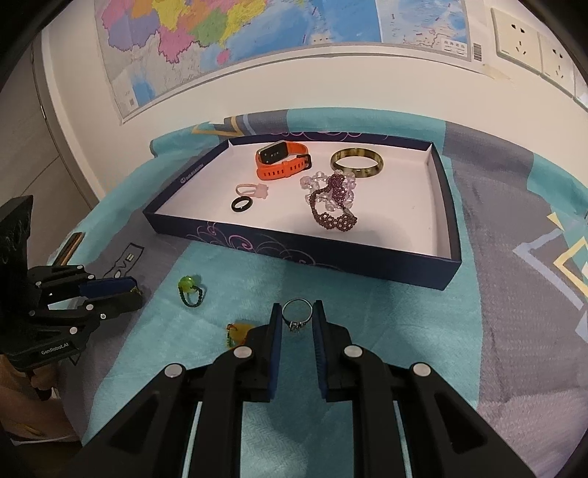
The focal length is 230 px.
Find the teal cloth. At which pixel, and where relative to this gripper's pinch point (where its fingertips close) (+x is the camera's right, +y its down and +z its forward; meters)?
(386, 316), offset (0.055, 0.002, -0.002)

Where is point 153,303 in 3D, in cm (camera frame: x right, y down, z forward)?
(-12.3, 4.3, 16.4)

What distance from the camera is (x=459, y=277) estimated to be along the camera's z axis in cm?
13.2

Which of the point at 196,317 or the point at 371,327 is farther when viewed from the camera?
the point at 196,317

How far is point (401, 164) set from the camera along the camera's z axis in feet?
0.767

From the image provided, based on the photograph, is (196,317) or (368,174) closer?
(196,317)

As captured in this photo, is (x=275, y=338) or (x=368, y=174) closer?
(x=275, y=338)

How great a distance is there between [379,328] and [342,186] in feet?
0.418

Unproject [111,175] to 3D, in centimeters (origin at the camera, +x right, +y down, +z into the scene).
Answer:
(-90.4, -38.4, 77.7)

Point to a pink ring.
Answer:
[250,190]

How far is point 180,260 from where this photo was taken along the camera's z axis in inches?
7.56

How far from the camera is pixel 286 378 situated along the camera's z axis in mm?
114

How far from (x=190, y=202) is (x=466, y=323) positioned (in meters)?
0.296

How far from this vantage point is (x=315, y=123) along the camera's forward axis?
31.7 centimetres

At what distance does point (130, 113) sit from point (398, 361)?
833mm

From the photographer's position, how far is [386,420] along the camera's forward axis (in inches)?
1.82

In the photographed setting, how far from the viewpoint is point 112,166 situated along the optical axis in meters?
0.713

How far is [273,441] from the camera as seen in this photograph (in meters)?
0.089

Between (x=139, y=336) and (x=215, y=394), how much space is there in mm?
137
